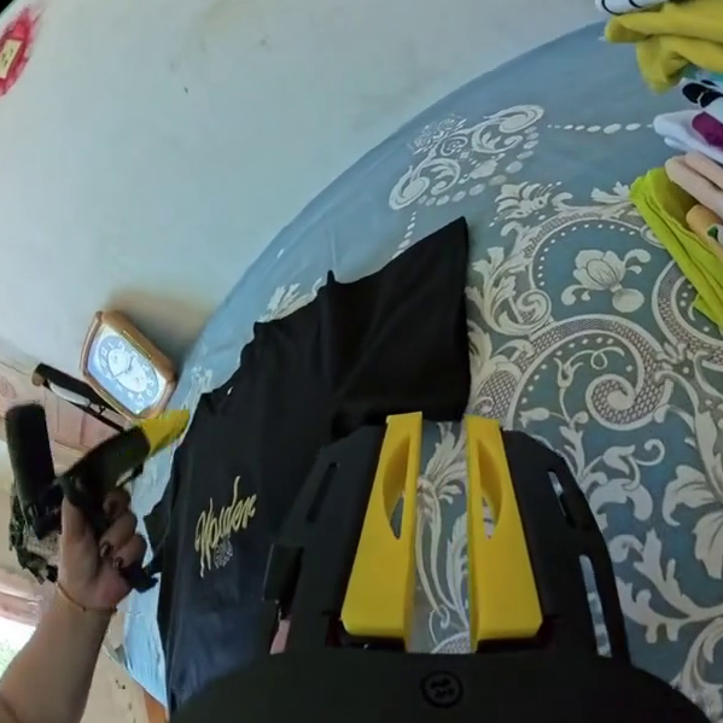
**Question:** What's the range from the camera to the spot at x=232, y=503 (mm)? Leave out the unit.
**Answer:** 431

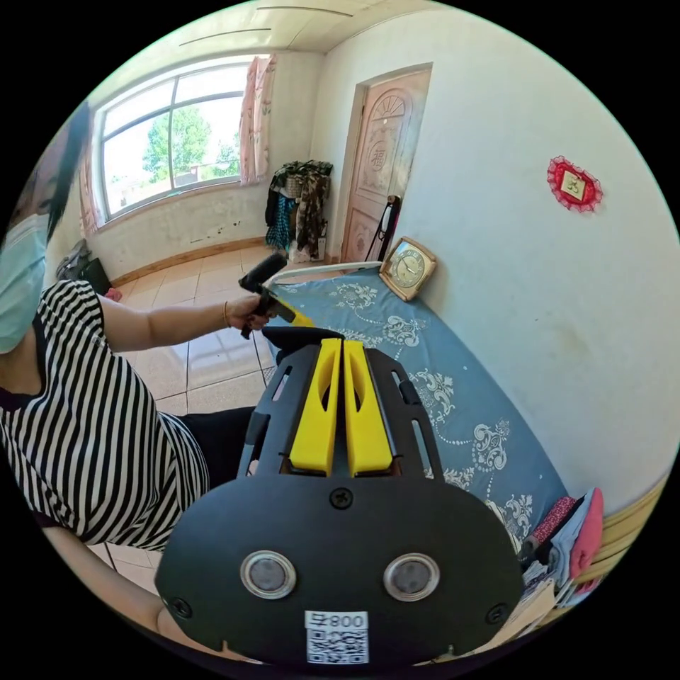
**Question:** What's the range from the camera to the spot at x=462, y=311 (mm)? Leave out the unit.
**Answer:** 1143

